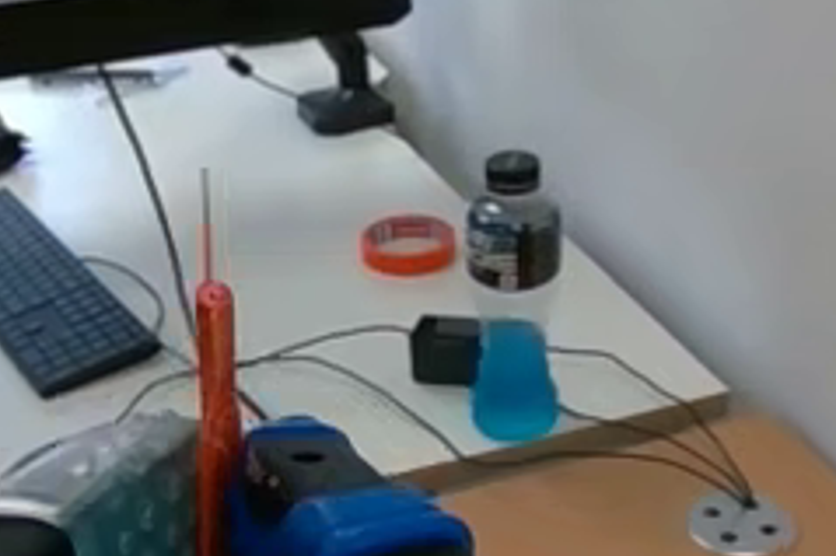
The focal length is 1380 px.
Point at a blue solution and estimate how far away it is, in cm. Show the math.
Location: (519, 410)
Edge pixels: (515, 319), (515, 442)
Span in pixels = 442 - 319 = 123 px
True span ≈ 9.6 cm
Distance from the camera = focal length * true span / span in pixels = 1380 * 9.6 / 123 = 107.7 cm
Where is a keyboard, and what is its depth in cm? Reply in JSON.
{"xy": [68, 333], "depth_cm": 122.4}
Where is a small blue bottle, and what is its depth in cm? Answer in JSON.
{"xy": [512, 222], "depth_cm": 96.1}
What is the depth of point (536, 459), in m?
1.056
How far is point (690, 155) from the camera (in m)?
1.120
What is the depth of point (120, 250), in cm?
136.9
